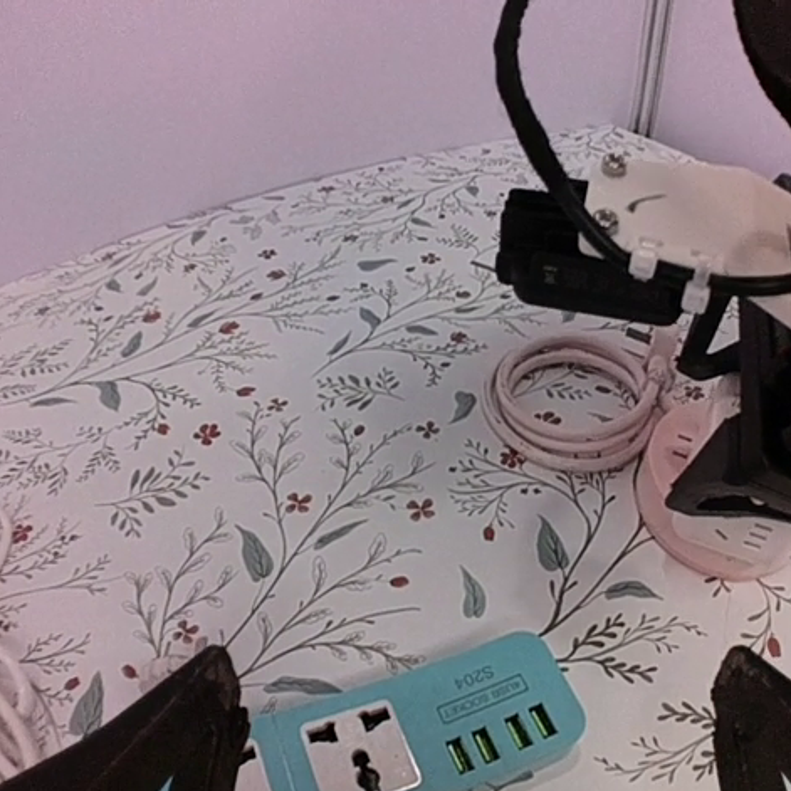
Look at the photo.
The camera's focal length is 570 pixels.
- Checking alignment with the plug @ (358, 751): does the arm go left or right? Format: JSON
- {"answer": "left"}
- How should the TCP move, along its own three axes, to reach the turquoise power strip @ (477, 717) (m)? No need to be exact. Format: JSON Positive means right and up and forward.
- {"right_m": 0.00, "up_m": -0.09, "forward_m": 0.05}
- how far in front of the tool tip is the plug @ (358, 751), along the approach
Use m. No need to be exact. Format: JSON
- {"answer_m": 0.04}
